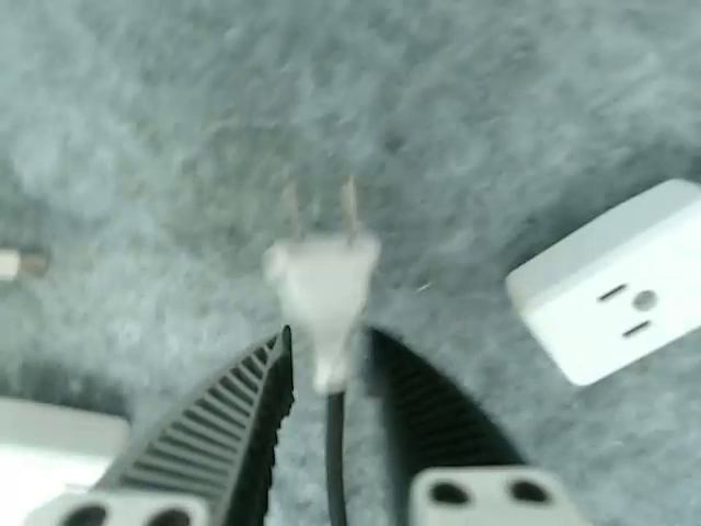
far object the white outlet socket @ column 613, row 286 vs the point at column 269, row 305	the point at column 269, row 305
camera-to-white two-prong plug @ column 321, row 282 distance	11 cm
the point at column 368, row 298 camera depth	14 cm
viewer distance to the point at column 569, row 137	12 cm
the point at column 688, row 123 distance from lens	12 cm
